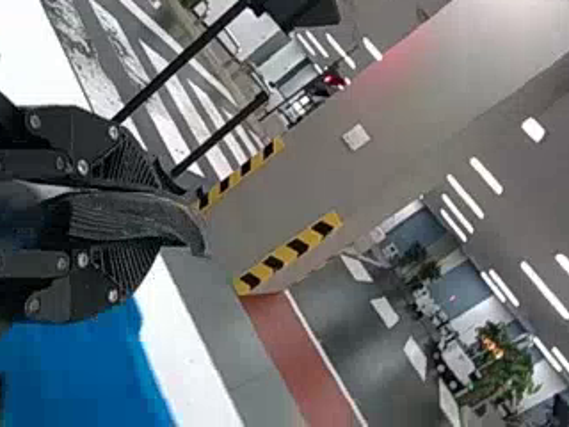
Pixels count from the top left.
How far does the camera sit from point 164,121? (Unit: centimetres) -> About 339.6 centimetres
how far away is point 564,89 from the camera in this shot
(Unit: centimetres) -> About 248.6 centimetres
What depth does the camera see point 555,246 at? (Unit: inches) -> About 213.3 inches
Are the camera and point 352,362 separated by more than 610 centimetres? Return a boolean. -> False
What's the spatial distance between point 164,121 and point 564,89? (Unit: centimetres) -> About 301.3 centimetres
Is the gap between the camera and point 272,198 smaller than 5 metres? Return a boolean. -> True
